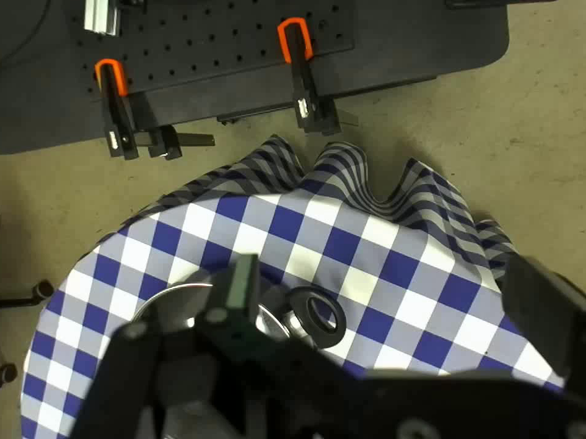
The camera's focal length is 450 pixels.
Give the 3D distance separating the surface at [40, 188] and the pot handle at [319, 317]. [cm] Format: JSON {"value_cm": 144.0}
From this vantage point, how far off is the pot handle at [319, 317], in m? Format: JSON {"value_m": 0.526}
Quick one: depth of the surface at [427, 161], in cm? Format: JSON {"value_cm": 125.2}
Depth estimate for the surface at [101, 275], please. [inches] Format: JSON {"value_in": 27.8}
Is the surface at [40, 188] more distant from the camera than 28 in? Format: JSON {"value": true}
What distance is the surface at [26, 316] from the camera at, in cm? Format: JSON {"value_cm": 174.3}
